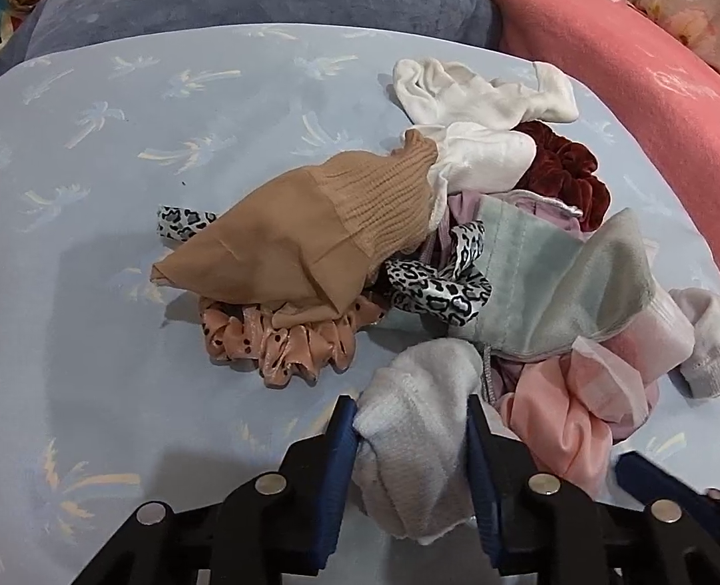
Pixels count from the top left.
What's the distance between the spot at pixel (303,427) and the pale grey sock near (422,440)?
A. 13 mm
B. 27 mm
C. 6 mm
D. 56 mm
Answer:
D
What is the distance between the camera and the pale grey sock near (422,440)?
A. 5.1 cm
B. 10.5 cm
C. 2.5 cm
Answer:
B
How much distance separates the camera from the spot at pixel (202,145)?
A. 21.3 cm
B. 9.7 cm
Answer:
A
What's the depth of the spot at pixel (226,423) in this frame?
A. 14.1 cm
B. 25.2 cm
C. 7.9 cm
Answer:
A
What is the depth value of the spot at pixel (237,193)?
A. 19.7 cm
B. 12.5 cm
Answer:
A
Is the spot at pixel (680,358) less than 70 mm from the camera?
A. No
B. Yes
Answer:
A
